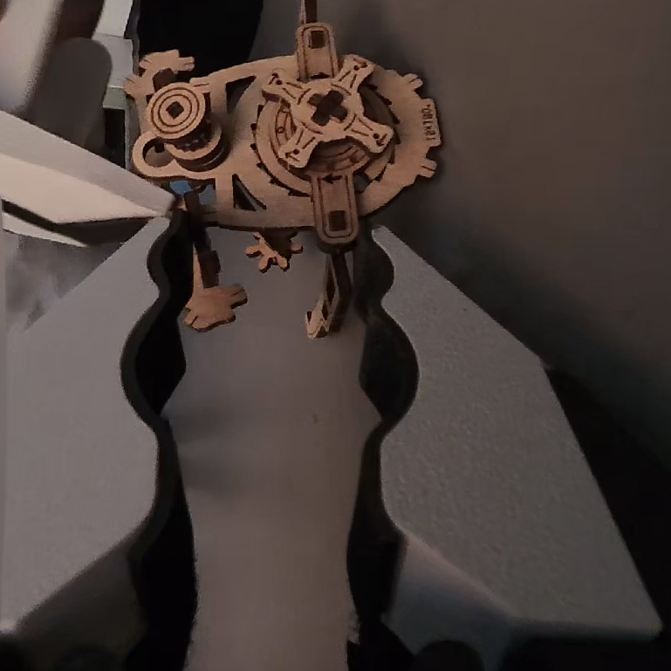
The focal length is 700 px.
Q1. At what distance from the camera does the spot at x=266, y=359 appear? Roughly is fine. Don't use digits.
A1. Twenty-six centimetres

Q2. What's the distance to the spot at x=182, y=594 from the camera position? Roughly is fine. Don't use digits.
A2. Thirty-seven centimetres

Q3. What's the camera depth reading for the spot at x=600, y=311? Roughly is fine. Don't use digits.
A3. Twelve centimetres

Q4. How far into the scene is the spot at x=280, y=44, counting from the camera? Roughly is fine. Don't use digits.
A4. Twenty-four centimetres

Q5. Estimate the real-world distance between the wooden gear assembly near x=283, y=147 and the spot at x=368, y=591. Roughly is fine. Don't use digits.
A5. Nine centimetres

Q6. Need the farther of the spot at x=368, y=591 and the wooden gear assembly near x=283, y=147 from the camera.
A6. The wooden gear assembly near x=283, y=147

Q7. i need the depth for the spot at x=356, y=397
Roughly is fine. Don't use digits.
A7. Twenty centimetres

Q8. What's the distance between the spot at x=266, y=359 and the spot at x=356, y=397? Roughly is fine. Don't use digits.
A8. Seven centimetres

